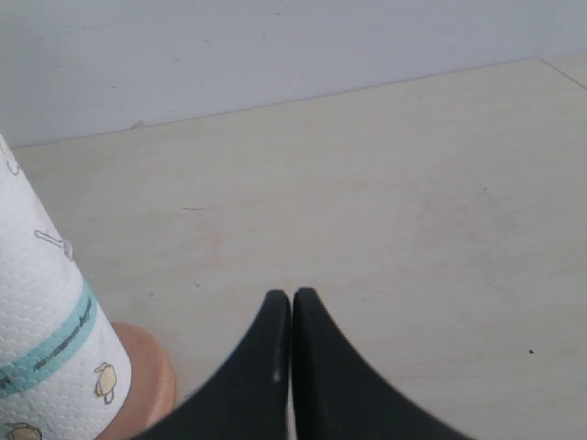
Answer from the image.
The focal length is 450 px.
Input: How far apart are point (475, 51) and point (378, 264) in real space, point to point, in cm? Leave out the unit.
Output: 42.0
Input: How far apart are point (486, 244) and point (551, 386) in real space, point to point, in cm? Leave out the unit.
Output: 12.6
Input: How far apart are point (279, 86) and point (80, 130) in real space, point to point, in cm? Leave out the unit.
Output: 30.9
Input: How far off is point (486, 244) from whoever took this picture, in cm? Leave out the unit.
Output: 36.8
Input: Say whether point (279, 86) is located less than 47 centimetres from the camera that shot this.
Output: nope
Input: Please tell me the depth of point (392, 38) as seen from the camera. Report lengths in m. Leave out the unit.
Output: 0.622
